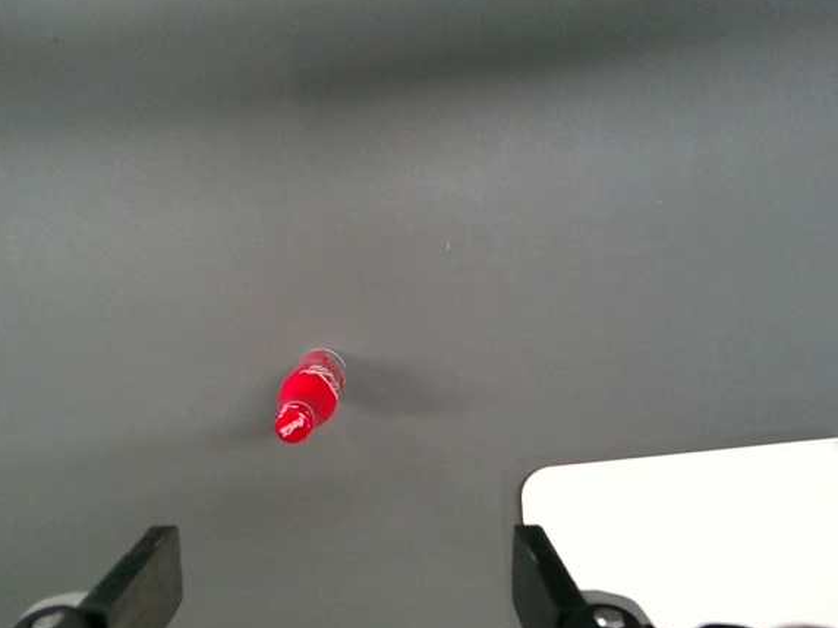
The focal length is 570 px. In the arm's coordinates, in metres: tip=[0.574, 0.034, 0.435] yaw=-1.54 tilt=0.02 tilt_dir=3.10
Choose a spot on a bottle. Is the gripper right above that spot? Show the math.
Bottle: at (308, 393)
Spot straight below the gripper: (369, 332)
Error right in the picture ~ -0.047 m
Error up in the picture ~ -0.032 m
Picture right, in the arm's axes = (cos(yaw), sin(yaw)) = (cos(-1.54), sin(-1.54)) = (0.031, -1.000)
Picture up, in the arm's axes = (-sin(yaw), cos(yaw)) = (1.000, 0.031)
Move = error right * picture right + error up * picture up = -0.047 * (0.031, -1.000) + (-0.032) * (1.000, 0.031) = (-0.033, 0.046) m
Target = tip + move = (0.574, 0.034) + (-0.033, 0.046) = (0.541, 0.080) m
Length of the move = sqrt((-0.033)**2 + 0.046**2) = 0.057 m
Lined up (within 0.02 m)? 0.057 >= 0.02, so no
